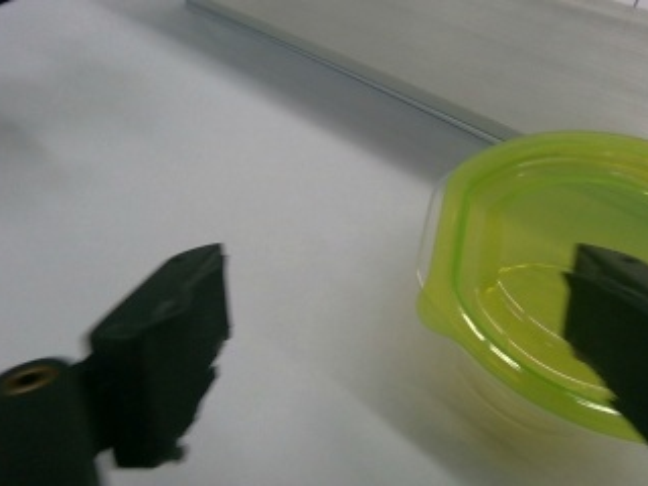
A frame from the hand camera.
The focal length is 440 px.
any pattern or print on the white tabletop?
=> No, it looks plain, with just some soft shadows on it.
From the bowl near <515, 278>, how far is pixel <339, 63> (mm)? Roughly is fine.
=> ~179 mm
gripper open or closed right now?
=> open, fingers are apart
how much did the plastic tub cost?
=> can't tell from a photo
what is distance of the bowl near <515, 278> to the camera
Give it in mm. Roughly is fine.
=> ~191 mm
